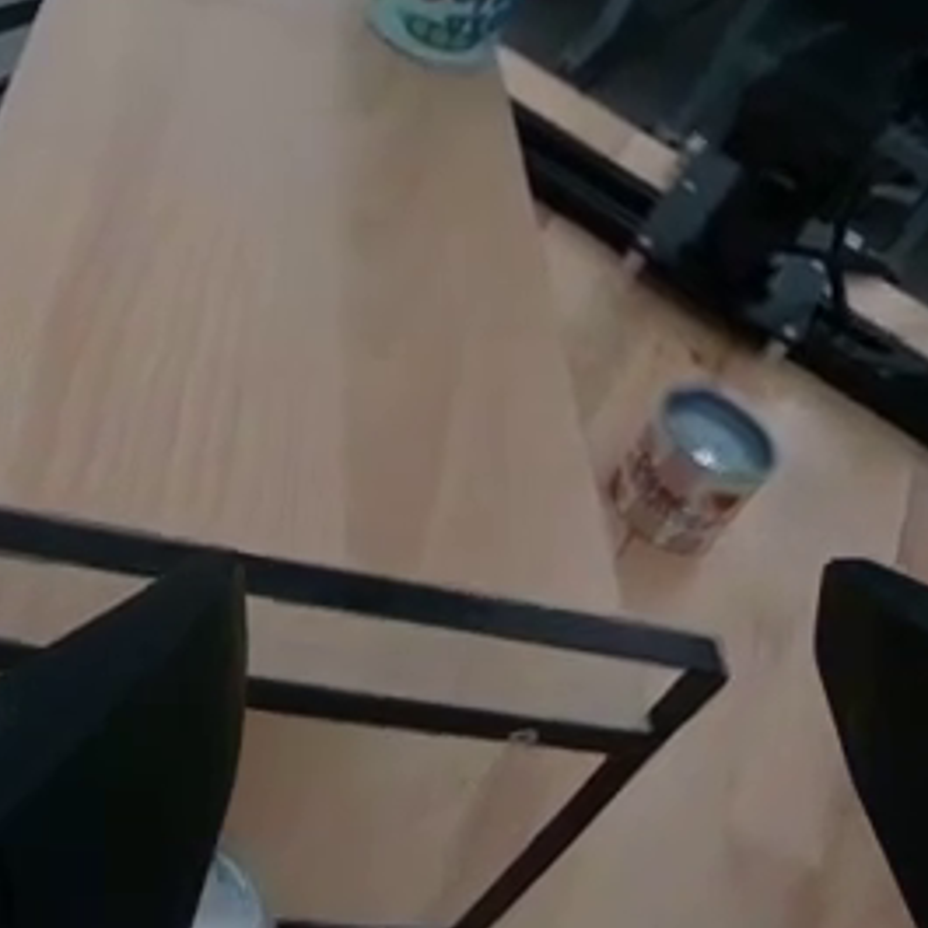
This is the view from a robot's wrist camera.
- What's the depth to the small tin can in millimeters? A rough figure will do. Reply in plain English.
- About 544 millimeters.
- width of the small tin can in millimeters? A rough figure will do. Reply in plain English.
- I'd say 57 millimeters.
